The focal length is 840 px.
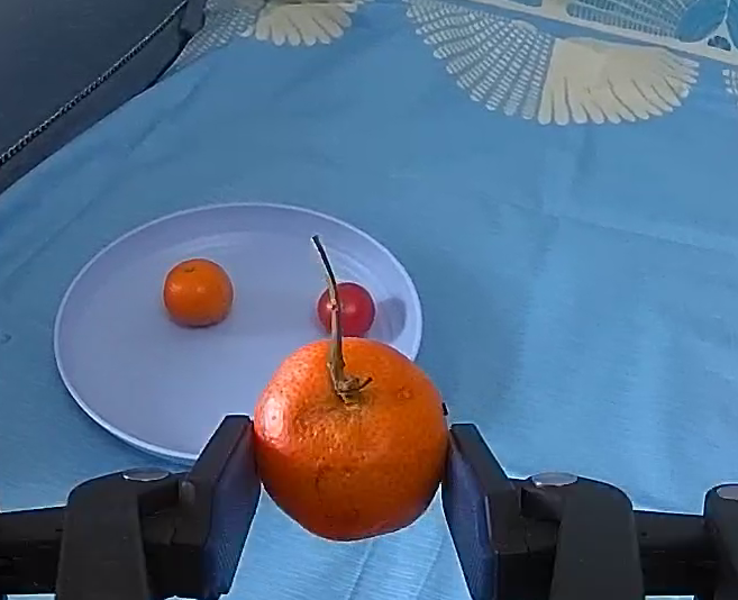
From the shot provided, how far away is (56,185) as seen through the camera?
21.83 inches

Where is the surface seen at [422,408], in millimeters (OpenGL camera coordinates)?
(8, -16, -127)

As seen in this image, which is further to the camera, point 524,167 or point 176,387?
point 524,167

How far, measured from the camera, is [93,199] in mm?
556

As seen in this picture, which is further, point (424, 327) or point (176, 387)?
point (424, 327)

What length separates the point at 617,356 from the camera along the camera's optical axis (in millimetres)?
457

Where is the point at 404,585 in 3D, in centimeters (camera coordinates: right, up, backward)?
(1.6, -12.5, -35.4)

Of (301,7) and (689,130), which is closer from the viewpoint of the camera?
(689,130)

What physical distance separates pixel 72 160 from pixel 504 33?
14.71 inches

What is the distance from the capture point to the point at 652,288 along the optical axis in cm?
49.5

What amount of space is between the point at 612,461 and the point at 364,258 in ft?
0.60

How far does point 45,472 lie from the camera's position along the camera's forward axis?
1.289ft

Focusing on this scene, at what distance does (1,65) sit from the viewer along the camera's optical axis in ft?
1.69

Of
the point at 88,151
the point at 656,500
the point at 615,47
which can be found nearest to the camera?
the point at 656,500

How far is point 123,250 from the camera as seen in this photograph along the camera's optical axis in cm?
48.3

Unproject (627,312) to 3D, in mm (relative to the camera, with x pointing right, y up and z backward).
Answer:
(152, -9, -480)

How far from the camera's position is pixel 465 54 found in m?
0.67

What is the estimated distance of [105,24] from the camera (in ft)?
2.02

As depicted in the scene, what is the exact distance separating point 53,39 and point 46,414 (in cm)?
29.3

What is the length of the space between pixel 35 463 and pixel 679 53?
610mm

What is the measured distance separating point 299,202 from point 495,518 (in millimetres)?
471

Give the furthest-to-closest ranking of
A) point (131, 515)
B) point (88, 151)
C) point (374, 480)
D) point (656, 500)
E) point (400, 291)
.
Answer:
1. point (88, 151)
2. point (400, 291)
3. point (656, 500)
4. point (374, 480)
5. point (131, 515)

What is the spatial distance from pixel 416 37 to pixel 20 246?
0.37 meters
